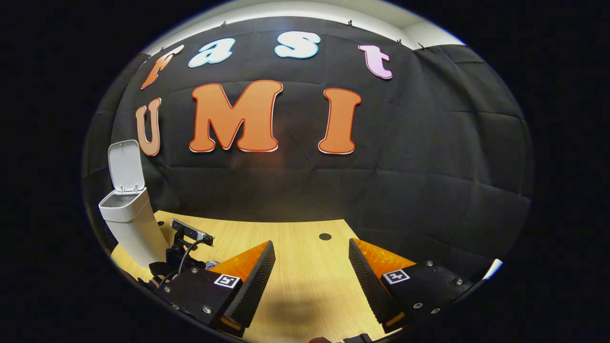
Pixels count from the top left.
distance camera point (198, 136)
0.466 metres.
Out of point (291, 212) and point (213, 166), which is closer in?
Point (213, 166).
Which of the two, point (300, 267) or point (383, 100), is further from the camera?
Point (383, 100).
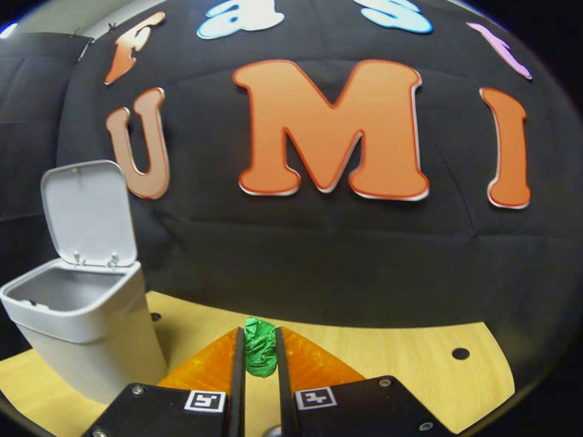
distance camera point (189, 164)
0.476 metres.
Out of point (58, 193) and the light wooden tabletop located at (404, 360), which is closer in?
Point (58, 193).
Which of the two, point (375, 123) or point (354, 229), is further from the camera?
Point (354, 229).
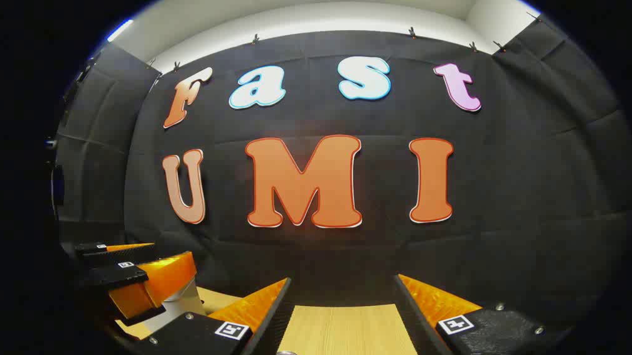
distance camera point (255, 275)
0.610 metres.
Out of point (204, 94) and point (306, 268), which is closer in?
Point (306, 268).
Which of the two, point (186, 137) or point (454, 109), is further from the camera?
Point (186, 137).
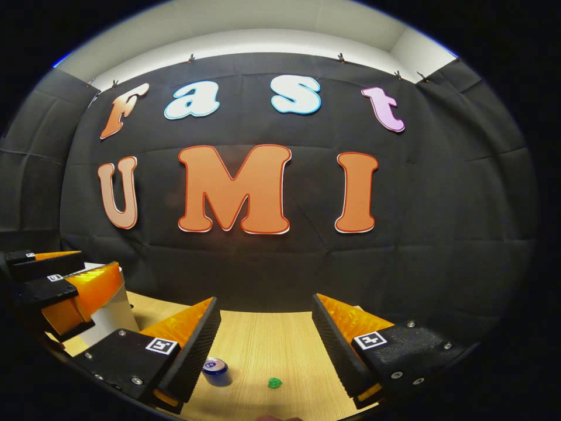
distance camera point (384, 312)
0.633 metres.
